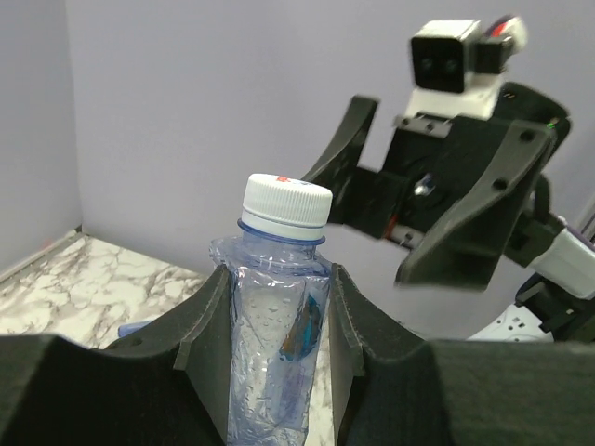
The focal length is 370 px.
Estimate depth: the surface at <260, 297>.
12.5 centimetres.

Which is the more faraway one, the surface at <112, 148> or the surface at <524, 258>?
The surface at <112, 148>.

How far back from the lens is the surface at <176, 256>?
89.5 centimetres.

